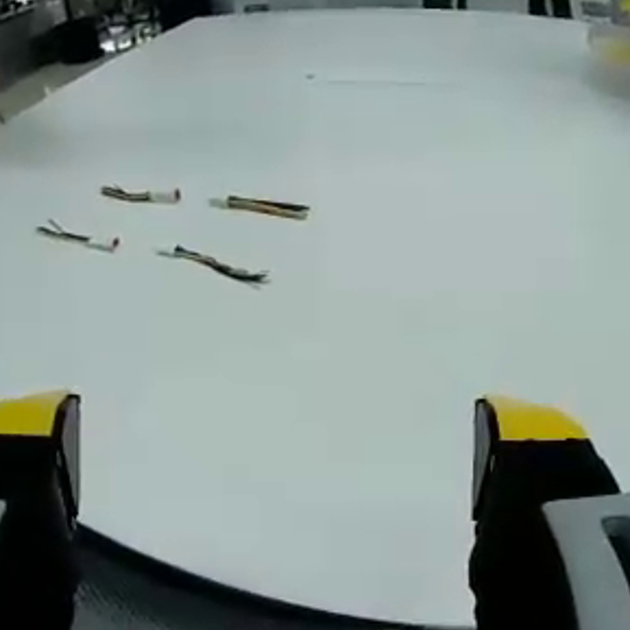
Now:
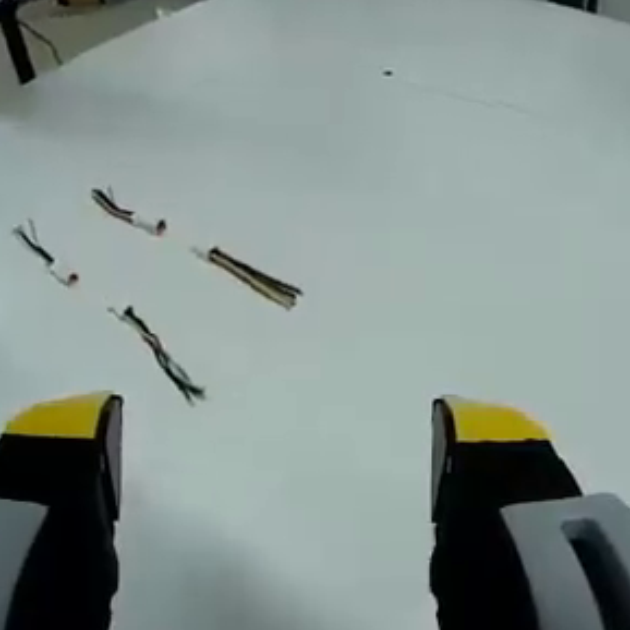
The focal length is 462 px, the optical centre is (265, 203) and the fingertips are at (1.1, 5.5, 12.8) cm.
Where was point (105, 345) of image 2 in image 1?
[160, 281]
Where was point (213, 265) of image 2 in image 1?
[232, 209]
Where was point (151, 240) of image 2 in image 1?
[170, 207]
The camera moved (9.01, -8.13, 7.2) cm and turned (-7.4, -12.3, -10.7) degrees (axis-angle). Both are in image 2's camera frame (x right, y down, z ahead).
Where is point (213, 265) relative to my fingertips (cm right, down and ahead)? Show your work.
In image 1: (232, 209)
Lens distortion: small
Corrected for the turn = (232, 209) rotated by (7.4, 12.3, 10.7) degrees = (336, 152)
Disparity in x = 336 - 213 = 123 px
Pixels from centre = 336 - 265 = 71 px
Depth = (focal length · move right - pixels from centre · move ahead) / disparity = (462 · 9.01 - 71 · 7.2) / 123 = (4162.62 - 511.2) / 123 = 3651.42 / 123 = 29.7 cm
Right of the camera = (x - centre x) · depth / focal length = (213 - 265) · 29.7 / 462 = -3.3 cm
Down from the camera = (y - centre y) · depth / focal length = (265 - 203) · 29.7 / 462 = 4.0 cm
From the fingertips = (right, down, depth) - fingertips = (-3.3, 4.0, 29.7) - (1.1, 5.5, 12.8) = (-4.4, -1.5, 16.9) cm
Between the fingers? no
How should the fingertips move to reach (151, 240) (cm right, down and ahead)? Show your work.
In image 1: (170, 207)
Lens distortion: small
Corrected for the turn = (170, 207) rotated by (7.4, 12.3, 10.7) degrees = (276, 139)
Disparity in x = 276 - 151 = 125 px
Pixels from centre = 276 - 265 = 11 px
Depth = (focal length · move right - pixels from centre · move ahead) / disparity = (462 · 9.01 - 11 · 7.2) / 125 = (4162.62 - 79.2) / 125 = 4083.42 / 125 = 32.7 cm
Right of the camera ≈ -8.2 cm
Down from the camera ≈ 2.7 cm
From the fingertips = (right, down, depth) - fingertips = (-8.2, 2.7, 32.7) - (1.1, 5.5, 12.8) = (-9.3, -2.8, 19.9) cm
Between the fingers? no
